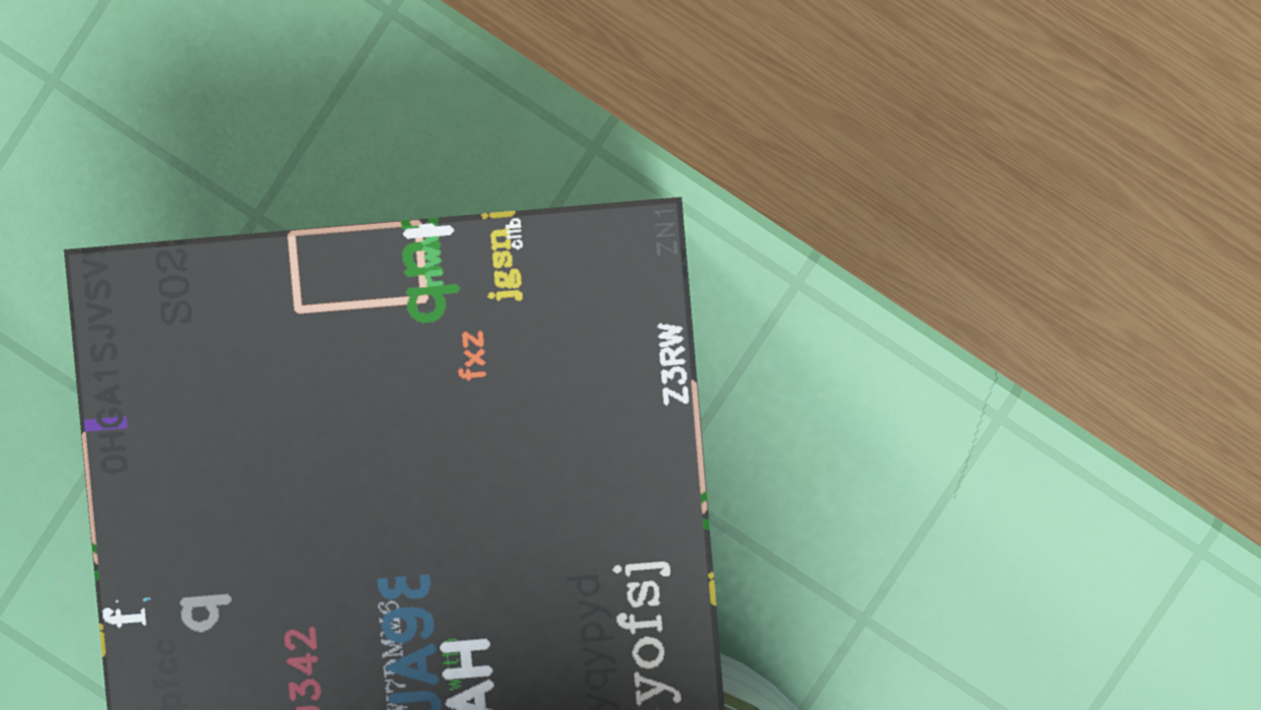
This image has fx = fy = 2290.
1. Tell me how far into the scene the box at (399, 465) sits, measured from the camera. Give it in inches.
Estimated at 11.6 inches.
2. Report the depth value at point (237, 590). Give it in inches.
The depth is 11.6 inches.
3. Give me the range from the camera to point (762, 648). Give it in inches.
Roughly 16.3 inches.
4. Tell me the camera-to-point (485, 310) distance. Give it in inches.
Somewhere near 11.6 inches.
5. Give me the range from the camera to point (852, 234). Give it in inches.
Point (852, 234) sits about 52.6 inches away.
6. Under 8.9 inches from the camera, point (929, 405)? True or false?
False.
